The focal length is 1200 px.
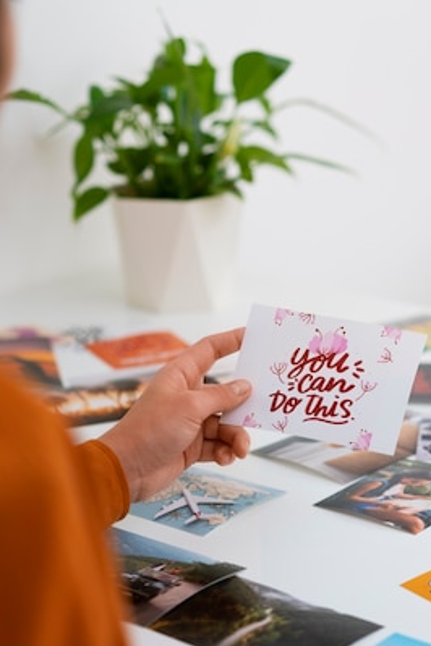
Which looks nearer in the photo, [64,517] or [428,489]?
[64,517]

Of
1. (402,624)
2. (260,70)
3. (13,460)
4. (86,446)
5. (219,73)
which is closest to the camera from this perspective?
(13,460)

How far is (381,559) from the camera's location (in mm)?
991

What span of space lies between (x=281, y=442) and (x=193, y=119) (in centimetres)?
62

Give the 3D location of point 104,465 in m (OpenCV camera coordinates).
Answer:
(-0.10, 0.12, 1.04)

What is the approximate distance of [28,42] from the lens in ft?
5.95

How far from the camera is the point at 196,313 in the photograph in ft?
5.78

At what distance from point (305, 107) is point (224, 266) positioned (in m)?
0.63

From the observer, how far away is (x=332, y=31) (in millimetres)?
2296

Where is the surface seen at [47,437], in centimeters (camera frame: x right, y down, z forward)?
(-7, 5, 48)

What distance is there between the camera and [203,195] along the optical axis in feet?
5.81

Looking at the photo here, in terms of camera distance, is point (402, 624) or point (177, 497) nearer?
point (402, 624)

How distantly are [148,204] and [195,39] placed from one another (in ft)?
1.58

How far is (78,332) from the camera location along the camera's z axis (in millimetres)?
1666

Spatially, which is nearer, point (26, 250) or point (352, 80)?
point (26, 250)

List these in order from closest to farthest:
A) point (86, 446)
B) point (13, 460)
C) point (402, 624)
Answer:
1. point (13, 460)
2. point (402, 624)
3. point (86, 446)

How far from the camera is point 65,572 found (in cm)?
46

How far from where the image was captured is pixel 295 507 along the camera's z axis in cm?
111

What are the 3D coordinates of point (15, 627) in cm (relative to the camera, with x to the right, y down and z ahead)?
(-8, 12, 46)

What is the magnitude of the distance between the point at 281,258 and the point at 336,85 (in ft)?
1.15

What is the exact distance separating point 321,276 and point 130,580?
1524 mm

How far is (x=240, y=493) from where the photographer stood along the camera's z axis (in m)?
1.15

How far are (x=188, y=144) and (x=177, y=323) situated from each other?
256 mm
